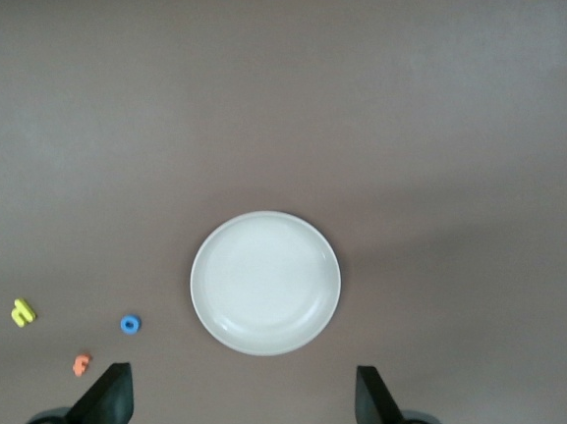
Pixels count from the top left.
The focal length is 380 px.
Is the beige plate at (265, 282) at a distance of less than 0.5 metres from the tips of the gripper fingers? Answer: yes
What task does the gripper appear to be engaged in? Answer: The gripper may be preparing to pick up the small colourful pieces, although it is not holding anything in view.
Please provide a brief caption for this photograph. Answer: Plate and small colourful objects beneath gripper
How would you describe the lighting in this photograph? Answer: The lighting is somewhat dim and soft, with faint shadows visible on the surface.
